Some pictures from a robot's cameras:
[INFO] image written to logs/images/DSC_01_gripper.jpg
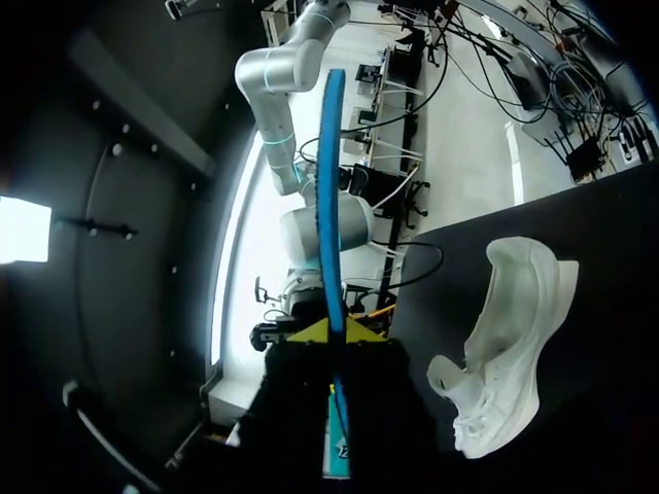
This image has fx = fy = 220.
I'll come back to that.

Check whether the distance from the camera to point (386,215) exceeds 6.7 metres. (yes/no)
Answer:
No.
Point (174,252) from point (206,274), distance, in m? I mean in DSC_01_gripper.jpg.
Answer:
0.66 metres.
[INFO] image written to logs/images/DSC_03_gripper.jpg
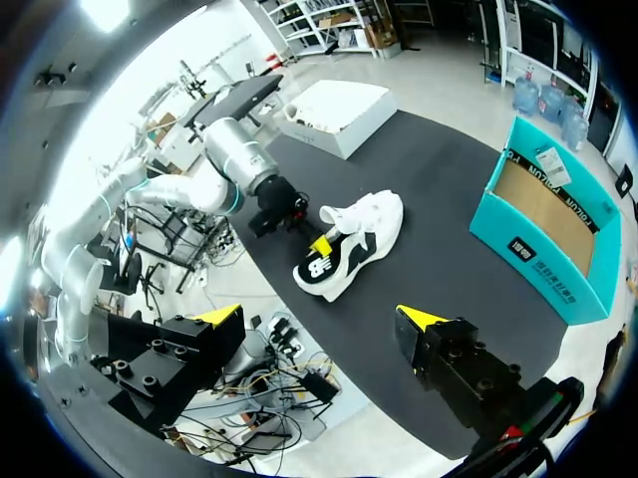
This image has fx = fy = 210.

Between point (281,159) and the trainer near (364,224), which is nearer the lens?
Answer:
The trainer near (364,224).
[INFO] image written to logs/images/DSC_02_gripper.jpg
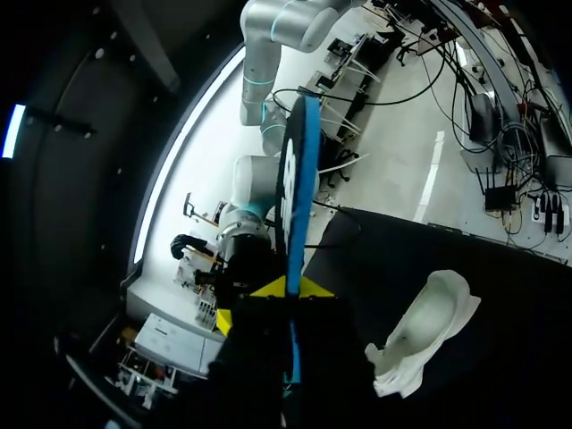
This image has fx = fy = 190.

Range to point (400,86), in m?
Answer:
2.03 metres.
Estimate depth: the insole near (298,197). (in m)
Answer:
0.07 metres.
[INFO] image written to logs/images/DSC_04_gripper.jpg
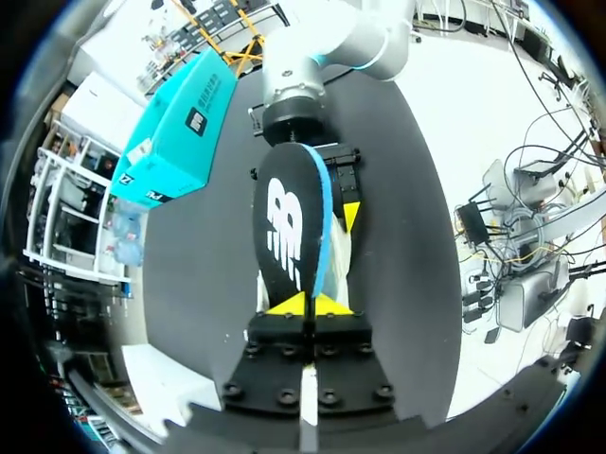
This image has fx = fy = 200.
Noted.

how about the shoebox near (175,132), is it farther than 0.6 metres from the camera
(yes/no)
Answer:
No.
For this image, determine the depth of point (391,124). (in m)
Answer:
0.28 metres.
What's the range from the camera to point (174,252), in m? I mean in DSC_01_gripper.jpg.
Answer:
2.76 metres.
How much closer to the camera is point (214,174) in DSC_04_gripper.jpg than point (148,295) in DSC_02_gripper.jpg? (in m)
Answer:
2.39 metres.
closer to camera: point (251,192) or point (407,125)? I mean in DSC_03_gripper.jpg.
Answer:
Point (251,192).
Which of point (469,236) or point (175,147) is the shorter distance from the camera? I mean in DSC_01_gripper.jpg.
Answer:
Point (469,236).
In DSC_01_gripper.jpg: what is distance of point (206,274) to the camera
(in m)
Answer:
3.11 metres.
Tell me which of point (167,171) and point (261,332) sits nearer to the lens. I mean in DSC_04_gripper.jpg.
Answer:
Point (261,332).
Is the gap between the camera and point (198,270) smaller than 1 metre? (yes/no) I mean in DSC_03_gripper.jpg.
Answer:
No.
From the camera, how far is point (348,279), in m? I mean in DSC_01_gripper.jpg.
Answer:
3.33 metres.
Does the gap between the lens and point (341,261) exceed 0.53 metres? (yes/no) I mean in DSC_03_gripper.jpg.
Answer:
No.
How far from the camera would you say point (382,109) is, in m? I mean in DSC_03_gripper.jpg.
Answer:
0.57 metres.
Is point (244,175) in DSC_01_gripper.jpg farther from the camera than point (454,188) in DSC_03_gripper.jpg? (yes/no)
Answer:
Yes.
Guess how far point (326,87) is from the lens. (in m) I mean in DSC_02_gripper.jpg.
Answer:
2.70 metres.
